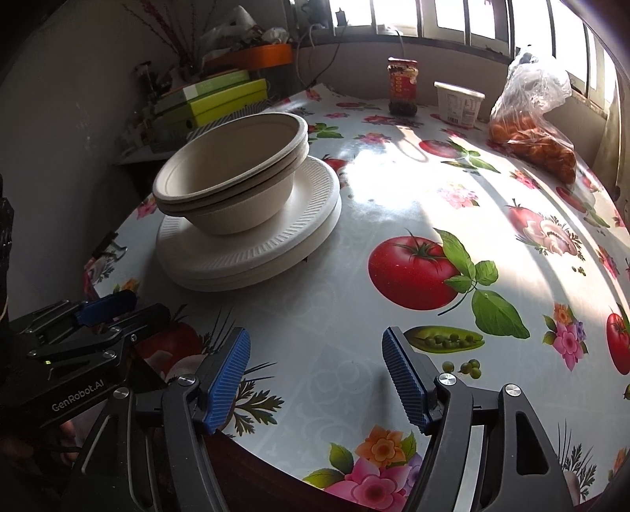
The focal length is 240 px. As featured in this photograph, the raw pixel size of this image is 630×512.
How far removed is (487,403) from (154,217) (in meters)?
0.367

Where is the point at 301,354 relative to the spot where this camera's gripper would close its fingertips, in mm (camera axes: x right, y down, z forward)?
(-9, 13, 3)

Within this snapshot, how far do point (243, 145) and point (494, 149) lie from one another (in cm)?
41.2

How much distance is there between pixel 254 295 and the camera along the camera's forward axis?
0.164 m

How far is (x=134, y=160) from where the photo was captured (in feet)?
2.036

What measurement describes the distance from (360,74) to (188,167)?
67.3 cm

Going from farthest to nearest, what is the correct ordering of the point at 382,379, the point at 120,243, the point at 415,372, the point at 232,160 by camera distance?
the point at 120,243, the point at 232,160, the point at 382,379, the point at 415,372

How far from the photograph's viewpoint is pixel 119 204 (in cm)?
80.9

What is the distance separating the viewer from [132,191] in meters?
0.852

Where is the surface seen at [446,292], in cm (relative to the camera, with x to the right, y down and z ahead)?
(8.9, 1.7, 14.6)

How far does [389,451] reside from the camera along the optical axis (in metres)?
0.090

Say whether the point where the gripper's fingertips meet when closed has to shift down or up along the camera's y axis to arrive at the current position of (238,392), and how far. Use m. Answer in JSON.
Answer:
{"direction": "down", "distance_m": 0.034}

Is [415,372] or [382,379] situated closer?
[415,372]

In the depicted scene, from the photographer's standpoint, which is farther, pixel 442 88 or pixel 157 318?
pixel 442 88

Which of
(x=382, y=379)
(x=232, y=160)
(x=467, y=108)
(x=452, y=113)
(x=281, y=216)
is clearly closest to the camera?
(x=382, y=379)

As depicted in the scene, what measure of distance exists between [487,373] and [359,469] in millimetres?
89

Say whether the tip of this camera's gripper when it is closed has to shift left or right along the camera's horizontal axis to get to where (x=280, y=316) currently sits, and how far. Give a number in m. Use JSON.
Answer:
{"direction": "left", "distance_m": 0.023}

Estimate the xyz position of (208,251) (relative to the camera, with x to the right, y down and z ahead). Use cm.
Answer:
(-8.3, -1.2, 17.8)

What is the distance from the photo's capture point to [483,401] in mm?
62

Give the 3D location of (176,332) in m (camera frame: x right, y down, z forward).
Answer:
(-0.100, 0.047, 0.150)

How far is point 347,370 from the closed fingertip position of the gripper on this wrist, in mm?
26

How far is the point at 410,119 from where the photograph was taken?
0.411m

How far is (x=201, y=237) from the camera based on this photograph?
0.196 metres

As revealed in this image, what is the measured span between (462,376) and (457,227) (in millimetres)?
131

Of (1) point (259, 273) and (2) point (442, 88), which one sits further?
(2) point (442, 88)

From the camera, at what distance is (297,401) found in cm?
11.4

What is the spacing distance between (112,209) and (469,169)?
4.039 ft
